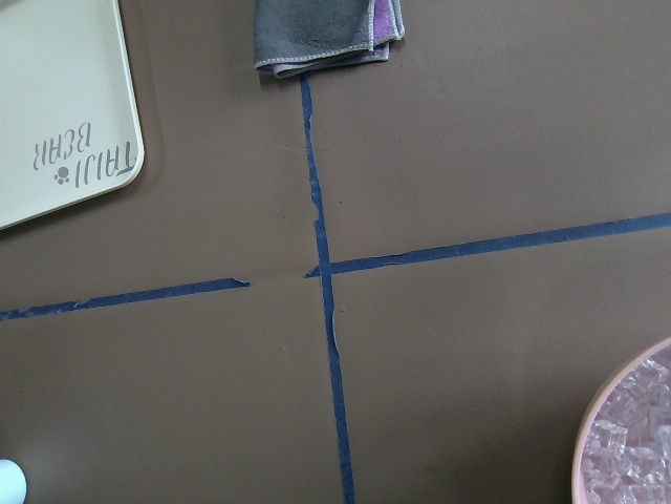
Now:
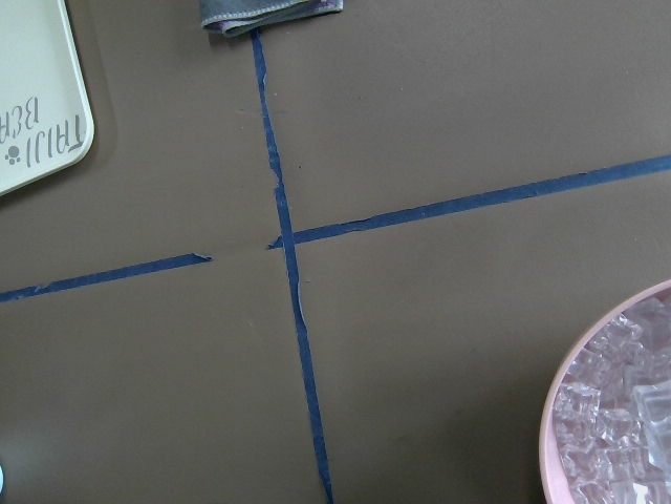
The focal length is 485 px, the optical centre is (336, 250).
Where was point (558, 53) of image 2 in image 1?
[589, 110]
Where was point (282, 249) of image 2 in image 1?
[319, 278]
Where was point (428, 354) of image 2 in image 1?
[457, 386]
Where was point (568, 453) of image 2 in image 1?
[594, 487]
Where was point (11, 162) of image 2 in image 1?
[59, 182]
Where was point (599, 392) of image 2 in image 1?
[625, 430]
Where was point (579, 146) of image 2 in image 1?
[607, 197]
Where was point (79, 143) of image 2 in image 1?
[128, 168]
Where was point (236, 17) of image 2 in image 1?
[288, 61]
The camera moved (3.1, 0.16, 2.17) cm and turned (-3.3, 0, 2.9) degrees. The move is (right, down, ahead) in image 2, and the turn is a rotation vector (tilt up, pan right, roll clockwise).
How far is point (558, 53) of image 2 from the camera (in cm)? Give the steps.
Match in image 1: (589, 110)
Lens distortion: small
Corrected for the turn = (589, 110) rotated by (3.3, 0, -2.9) degrees = (586, 66)
Shift in x = 586 − 558 = 28 px
Pixels from centre = 586 − 336 = 250 px
Depth = (focal length × move right − pixels from centre × move ahead) ÷ shift = (485 × 3.1 − 250 × 2.17) ÷ 28 = (1503.5 − 542.5) ÷ 28 = 961 ÷ 28 = 34.3 cm
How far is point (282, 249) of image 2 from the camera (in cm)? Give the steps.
Match in image 1: (319, 278)
Lens distortion: small
Corrected for the turn = (319, 278) rotated by (3.3, 0, -2.9) degrees = (320, 251)
Shift in x = 320 − 282 = 38 px
Pixels from centre = 320 − 336 = -16 px
Depth = (focal length × move right − pixels from centre × move ahead) ÷ shift = (485 × 3.1 − (-16) × 2.17) ÷ 38 = (1503.5 − (-34.72)) ÷ 38 = 1538.22 ÷ 38 = 40.5 cm
